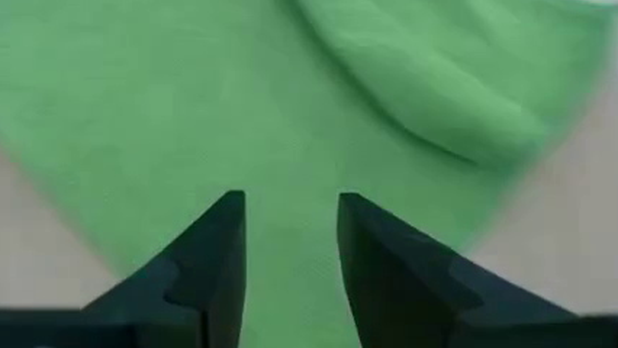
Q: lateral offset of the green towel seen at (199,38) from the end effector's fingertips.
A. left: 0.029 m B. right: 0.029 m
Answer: A
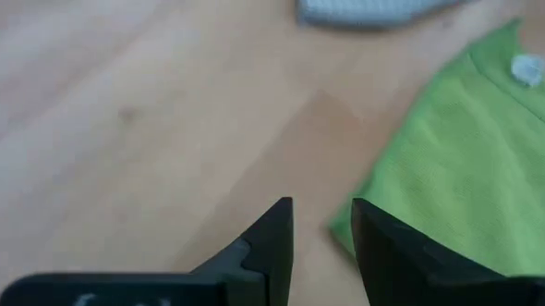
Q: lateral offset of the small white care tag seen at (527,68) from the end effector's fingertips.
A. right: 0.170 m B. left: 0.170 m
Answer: A
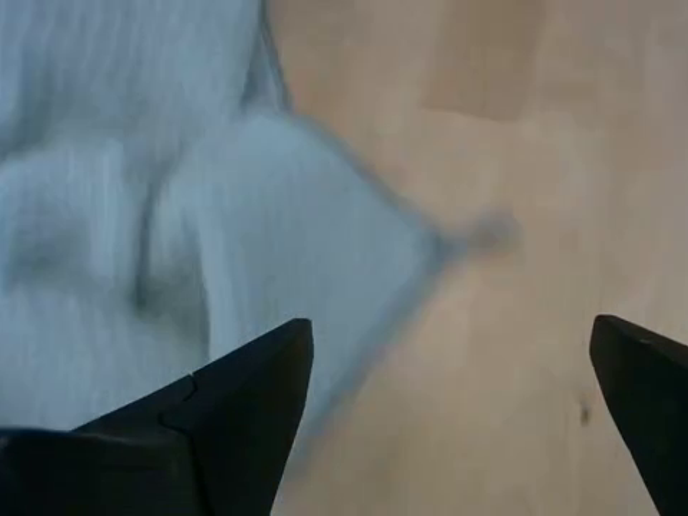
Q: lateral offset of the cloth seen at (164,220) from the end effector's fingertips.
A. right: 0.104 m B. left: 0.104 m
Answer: B
